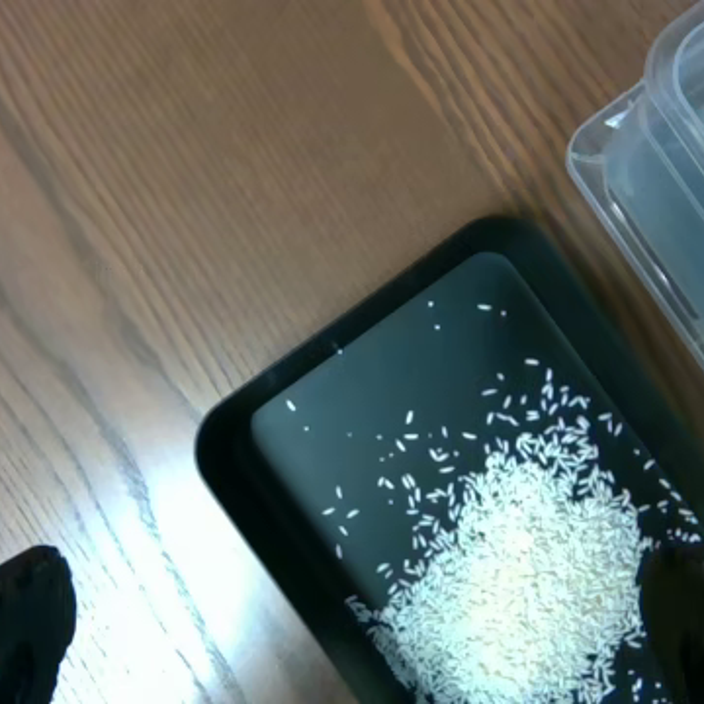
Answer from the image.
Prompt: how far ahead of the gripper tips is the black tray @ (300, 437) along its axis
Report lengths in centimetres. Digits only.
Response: 20

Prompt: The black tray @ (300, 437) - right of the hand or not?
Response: no

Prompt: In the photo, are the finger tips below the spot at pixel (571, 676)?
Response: no

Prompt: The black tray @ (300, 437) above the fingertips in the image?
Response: yes

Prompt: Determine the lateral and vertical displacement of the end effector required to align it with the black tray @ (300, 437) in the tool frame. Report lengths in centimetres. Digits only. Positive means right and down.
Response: (-3, 11)

